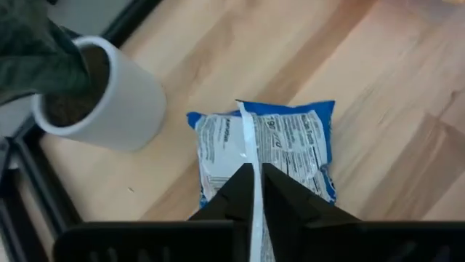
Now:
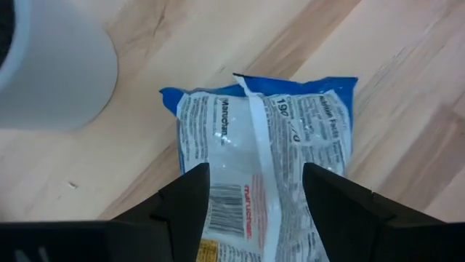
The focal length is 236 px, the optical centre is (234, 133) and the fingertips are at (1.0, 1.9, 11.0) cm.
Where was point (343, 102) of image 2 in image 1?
[319, 118]
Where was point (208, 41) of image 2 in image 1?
[227, 83]
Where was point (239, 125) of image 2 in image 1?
[236, 135]
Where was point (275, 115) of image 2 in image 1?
[262, 127]
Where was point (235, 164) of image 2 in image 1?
[231, 163]
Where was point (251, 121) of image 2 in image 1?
[243, 131]
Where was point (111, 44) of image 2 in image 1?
[163, 92]
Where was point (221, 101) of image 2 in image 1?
[226, 119]
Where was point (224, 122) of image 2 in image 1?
[226, 133]
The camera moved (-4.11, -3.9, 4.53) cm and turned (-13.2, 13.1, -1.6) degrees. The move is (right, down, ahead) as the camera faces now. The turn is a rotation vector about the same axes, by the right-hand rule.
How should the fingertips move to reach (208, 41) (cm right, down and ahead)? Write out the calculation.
Match in image 1: (227, 83)
Lens distortion: small
Corrected for the turn = (227, 83) rotated by (13.2, -13.1, 1.6) degrees = (171, 18)
Shift in x = 171 - 208 = -37 px
Pixels from centre = 171 - 234 = -63 px
Depth = (focal length * move right - pixels from centre * move ahead) / shift = (236 * (-4.11) - (-63) * 4.53) / (-37) = (-969.96 - (-285.39)) / (-37) = -684.57 / (-37) = 18.5 cm
Right of the camera = (x - centre x) * depth / focal length = (208 - 234) * 18.5 / 236 = -2.0 cm
Down from the camera = (y - centre y) * depth / focal length = (41 - 133) * 18.5 / 236 = -7.2 cm
From the fingertips = (right, down, depth) - fingertips = (-2.0, -7.2, 18.5) - (1.0, 1.9, 11.0) = (-3.0, -9.1, 7.5) cm
Between the fingers? no
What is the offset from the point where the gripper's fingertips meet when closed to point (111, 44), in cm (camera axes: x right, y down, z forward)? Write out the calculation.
Match in image 1: (163, 92)
Lens distortion: small
Corrected for the turn = (163, 92) rotated by (13.2, -13.1, 1.6) degrees = (92, 21)
Shift in y = 21 - 44 = -23 px
Pixels from centre = 21 - 133 = -112 px
Depth = (focal length * move down - pixels from centre * move ahead) / shift = (236 * (-3.9) - (-112) * 4.53) / (-23) = (-920.4 - (-507.36)) / (-23) = -413.04 / (-23) = 18.0 cm
Right of the camera ~ -9.5 cm
Down from the camera ~ -6.9 cm
From the fingertips = (right, down, depth) - fingertips = (-9.5, -6.9, 18.0) - (1.0, 1.9, 11.0) = (-10.5, -8.8, 7.0) cm
Between the fingers? no
